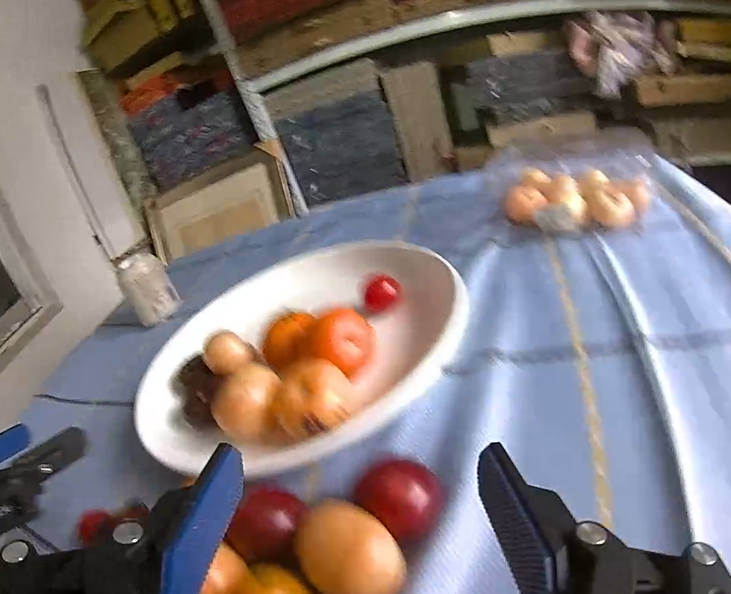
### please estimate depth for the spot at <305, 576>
About 15.5 centimetres.

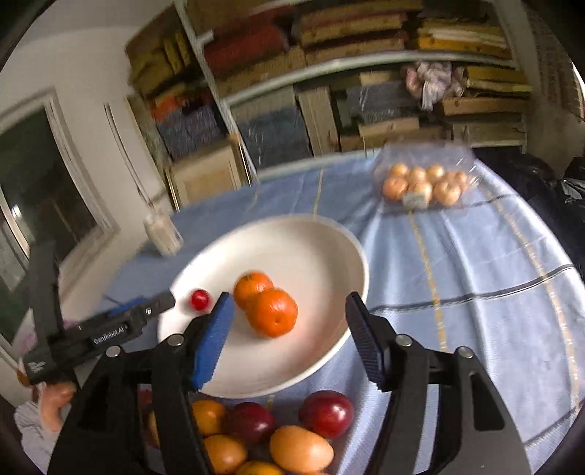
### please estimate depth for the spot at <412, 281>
About 21.3 centimetres.

